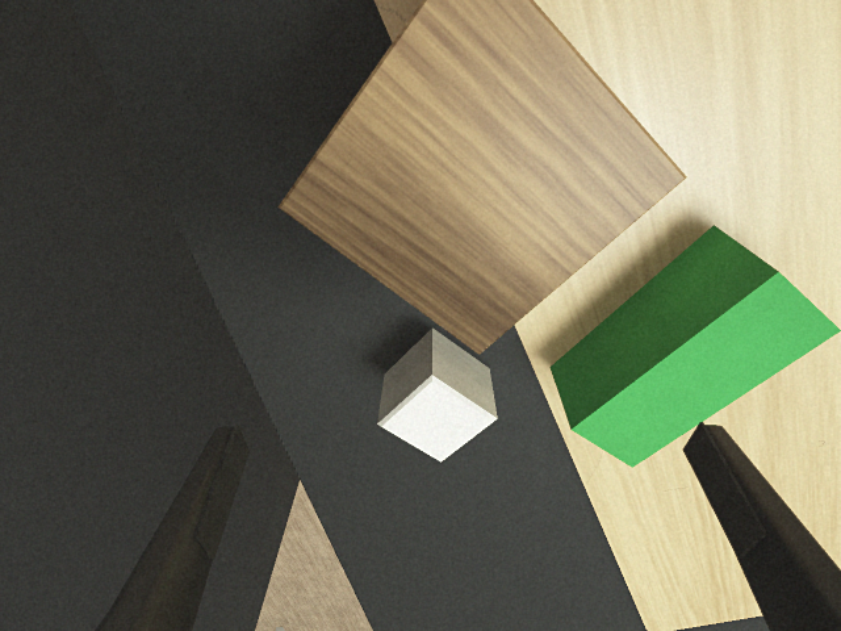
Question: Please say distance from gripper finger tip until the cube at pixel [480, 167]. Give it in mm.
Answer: roughly 57 mm

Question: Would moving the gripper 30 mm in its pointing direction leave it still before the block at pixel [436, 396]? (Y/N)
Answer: Y

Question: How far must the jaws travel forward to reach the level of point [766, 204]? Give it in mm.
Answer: Approximately 83 mm.

